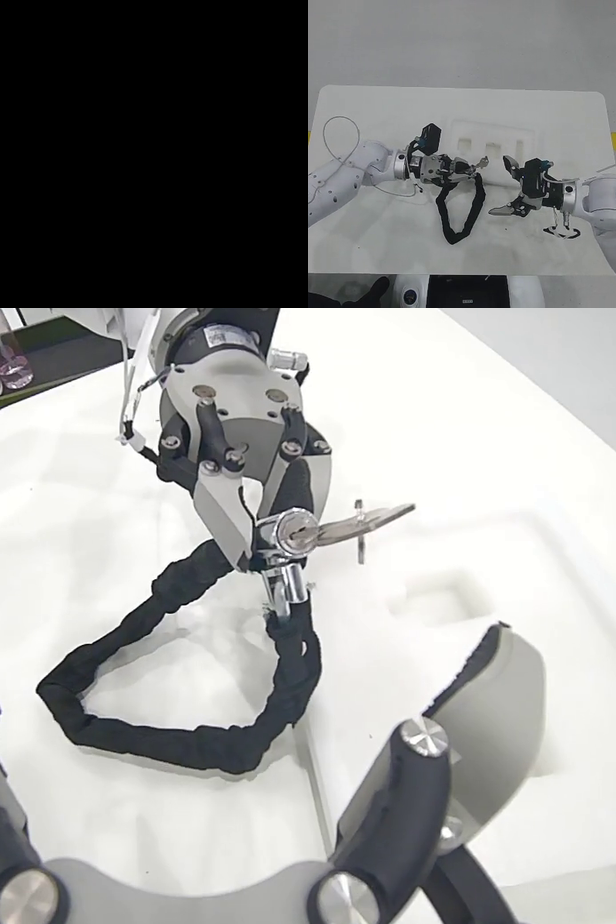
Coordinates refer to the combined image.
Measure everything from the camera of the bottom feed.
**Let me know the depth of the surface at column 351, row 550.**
0.323 m.

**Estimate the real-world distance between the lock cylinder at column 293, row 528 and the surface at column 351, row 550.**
0.154 m.

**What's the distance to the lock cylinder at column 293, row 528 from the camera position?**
0.174 m.

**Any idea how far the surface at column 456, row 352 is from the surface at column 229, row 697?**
0.448 m.

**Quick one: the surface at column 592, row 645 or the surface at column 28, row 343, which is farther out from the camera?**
The surface at column 28, row 343.

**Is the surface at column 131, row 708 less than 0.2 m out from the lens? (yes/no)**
No.

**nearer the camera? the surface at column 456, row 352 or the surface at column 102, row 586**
The surface at column 102, row 586.

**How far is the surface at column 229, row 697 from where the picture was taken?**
0.306 m.

